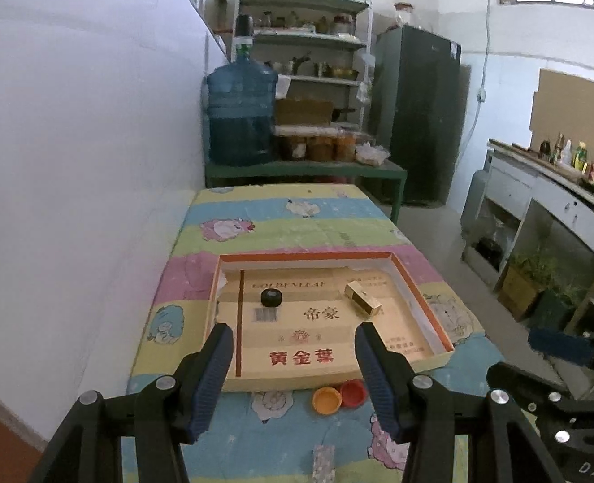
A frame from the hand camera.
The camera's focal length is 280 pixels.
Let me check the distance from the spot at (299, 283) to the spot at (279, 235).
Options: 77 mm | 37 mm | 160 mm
160 mm
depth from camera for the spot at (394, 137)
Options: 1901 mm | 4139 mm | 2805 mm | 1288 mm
1901 mm
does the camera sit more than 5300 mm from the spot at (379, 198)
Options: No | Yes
No
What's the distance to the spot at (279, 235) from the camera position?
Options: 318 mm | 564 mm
564 mm
